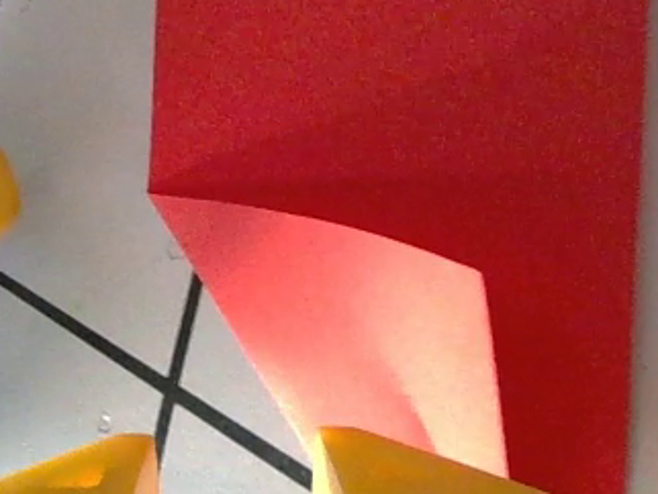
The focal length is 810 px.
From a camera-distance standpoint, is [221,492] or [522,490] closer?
[522,490]

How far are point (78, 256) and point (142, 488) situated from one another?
128 mm

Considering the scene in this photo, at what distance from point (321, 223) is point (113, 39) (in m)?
0.08

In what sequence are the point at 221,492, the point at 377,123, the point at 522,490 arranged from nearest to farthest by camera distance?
the point at 522,490 < the point at 377,123 < the point at 221,492

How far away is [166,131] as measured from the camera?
7.08 inches

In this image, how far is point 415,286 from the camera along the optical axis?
0.477 feet

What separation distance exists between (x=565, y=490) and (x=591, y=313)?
28 millimetres

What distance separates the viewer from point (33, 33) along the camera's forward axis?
20.8cm

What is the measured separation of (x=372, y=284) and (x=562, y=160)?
0.04 meters

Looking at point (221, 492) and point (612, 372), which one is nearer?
point (612, 372)

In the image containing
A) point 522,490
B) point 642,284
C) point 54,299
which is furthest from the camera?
point 54,299

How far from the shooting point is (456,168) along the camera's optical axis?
0.14 m

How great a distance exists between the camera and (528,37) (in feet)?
0.44

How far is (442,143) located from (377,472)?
0.07 meters

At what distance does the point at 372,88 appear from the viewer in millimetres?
149

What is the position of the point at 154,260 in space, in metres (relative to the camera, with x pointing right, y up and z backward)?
(-0.040, -0.003, -0.184)

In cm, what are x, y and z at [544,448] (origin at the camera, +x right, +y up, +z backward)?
(3.3, -3.1, -13.4)

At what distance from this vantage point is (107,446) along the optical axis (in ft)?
0.28

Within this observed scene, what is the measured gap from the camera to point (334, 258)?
15.5 centimetres

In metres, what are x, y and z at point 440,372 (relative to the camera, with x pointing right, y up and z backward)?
(0.018, -0.021, -0.143)

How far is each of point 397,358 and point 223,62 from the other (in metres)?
0.07

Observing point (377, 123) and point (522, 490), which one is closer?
point (522, 490)

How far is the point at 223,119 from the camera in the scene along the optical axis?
0.557 ft
